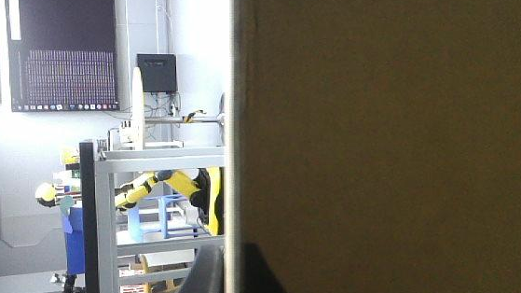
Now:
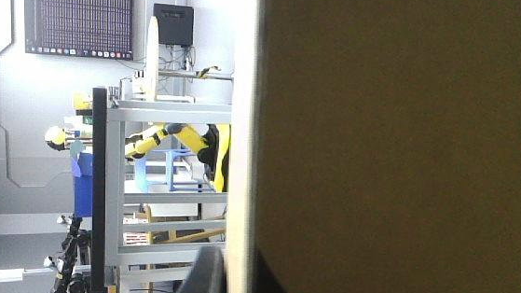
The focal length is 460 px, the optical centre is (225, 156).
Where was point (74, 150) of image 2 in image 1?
[64, 206]
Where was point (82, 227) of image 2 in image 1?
[76, 284]
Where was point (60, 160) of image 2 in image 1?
[51, 217]
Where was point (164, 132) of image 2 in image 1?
[154, 179]
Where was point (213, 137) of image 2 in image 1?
[204, 180]
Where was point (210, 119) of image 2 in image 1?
[200, 163]
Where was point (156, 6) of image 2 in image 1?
[138, 56]
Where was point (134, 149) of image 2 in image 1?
[125, 199]
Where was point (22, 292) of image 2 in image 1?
out of view
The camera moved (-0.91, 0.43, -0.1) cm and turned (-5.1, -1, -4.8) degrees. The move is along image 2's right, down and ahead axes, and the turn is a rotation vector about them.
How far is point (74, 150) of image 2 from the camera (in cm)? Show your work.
Same point in image 1: (64, 206)
Lens distortion: small
With the camera's turn undone = (64, 206) rotated by (5.1, 1, 4.8) degrees = (72, 152)
Disparity in x = 72 - 74 = -2 px, too small to triangulate
Depth ≈ 213.7 cm
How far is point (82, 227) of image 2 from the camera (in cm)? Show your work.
Same point in image 1: (76, 284)
Lens distortion: small
With the camera's turn undone = (76, 284) rotated by (5.1, 1, 4.8) degrees = (79, 228)
Disparity in x = 79 - 82 = -3 px, too small to triangulate
Depth ≈ 209.9 cm
